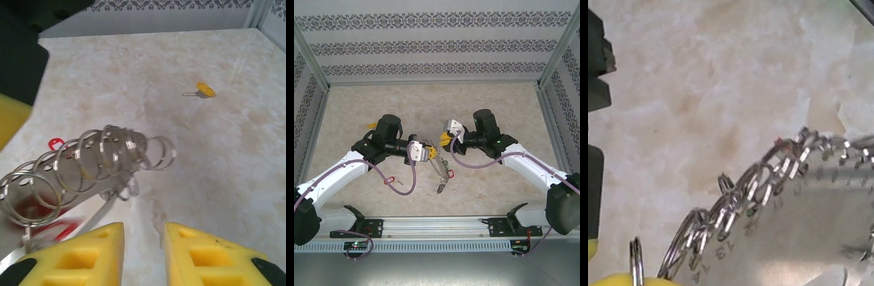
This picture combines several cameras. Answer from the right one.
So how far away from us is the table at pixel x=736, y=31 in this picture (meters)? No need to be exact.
0.46 m
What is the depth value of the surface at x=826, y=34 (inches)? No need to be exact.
17 in
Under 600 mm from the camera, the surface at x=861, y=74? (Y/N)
Y
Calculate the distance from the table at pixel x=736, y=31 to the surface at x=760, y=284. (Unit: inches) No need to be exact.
14 in
